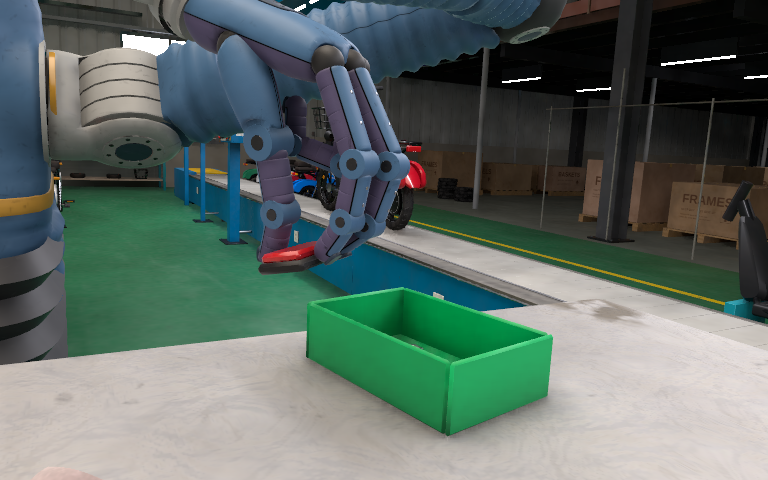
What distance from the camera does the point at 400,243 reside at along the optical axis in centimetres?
357.3

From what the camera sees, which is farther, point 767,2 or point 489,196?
point 489,196

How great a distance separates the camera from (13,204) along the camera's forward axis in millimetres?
692

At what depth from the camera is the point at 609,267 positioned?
5.528 meters

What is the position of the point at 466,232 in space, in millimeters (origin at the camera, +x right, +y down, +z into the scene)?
(1040, -95, 7406)

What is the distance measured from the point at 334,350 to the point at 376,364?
5.3cm

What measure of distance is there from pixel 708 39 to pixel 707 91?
8.112 meters

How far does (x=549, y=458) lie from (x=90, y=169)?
1226.1 centimetres

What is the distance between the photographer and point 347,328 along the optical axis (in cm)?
45.3

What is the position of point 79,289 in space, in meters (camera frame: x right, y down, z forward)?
(-2.012, 0.327, 3.882)

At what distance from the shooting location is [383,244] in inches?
138.58

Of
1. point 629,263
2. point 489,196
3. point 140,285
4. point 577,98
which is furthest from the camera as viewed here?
point 577,98

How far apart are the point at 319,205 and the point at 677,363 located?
506.9 cm

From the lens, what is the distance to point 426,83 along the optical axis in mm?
14275

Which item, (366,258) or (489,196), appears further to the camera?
(489,196)

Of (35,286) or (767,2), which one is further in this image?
(767,2)

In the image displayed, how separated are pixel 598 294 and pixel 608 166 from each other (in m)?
5.118

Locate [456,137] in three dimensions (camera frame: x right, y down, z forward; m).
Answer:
(1.842, -2.604, 14.925)

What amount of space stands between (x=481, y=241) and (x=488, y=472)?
6483 millimetres

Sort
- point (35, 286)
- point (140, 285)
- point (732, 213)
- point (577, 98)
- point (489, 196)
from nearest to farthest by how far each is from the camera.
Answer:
point (35, 286) → point (732, 213) → point (140, 285) → point (489, 196) → point (577, 98)

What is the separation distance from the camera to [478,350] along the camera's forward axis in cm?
49.2

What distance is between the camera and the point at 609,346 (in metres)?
0.573

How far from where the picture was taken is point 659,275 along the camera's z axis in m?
5.262
